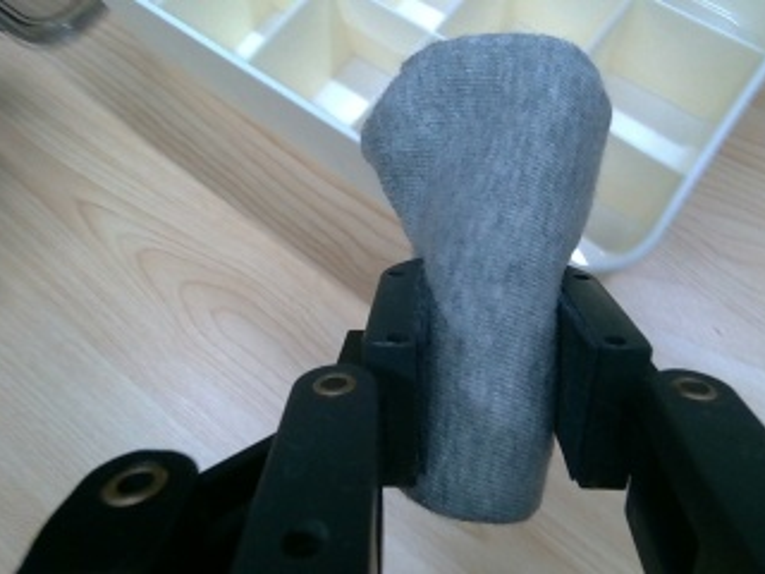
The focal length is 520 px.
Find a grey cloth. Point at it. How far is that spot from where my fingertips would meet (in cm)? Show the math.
Where the fingertips would meet: pixel (482, 317), depth ≈ 11.2 cm
Grey cloth: pixel (486, 130), depth ≈ 8.4 cm
Ahead = object depth - fingertip depth = 8.4 - 11.2 = -2.8 cm
Right of the fingertips ≈ -0.2 cm
Down from the fingertips ≈ -3.2 cm
Distance = sqrt(ahead^2 + right^2 + down^2) = sqrt((-2.8)^2 + (-0.2)^2 + (-3.2)^2) = 4.3 cm
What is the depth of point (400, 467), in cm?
7.7
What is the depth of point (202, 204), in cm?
25.4
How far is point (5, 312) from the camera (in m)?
0.246
